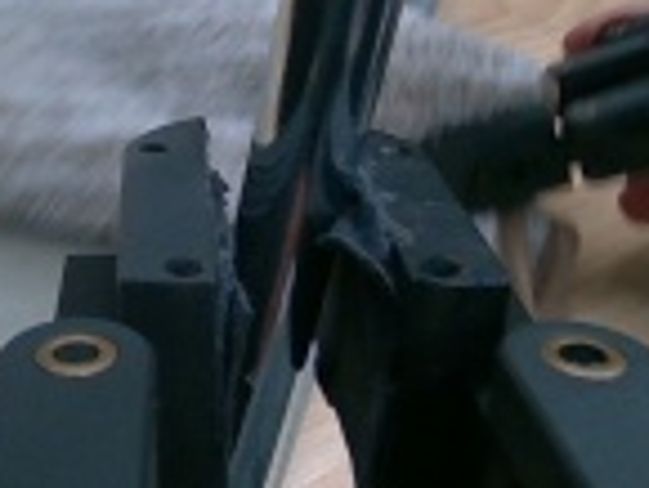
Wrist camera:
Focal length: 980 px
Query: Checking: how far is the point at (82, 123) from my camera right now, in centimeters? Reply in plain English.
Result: The point at (82, 123) is at a depth of 28.8 cm.
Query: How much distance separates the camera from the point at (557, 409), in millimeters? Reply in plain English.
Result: The estimated depth of the point at (557, 409) from the camera is 72 mm.
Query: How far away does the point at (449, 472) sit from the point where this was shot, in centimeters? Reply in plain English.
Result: In camera coordinates, the point at (449, 472) has a depth of 8.7 cm.
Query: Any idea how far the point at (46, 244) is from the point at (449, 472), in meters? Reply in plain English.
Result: Between the point at (46, 244) and the point at (449, 472), the distance is 0.195 m.
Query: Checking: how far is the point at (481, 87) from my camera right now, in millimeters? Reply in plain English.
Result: The point at (481, 87) is at a depth of 270 mm.
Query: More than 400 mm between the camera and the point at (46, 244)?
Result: nope
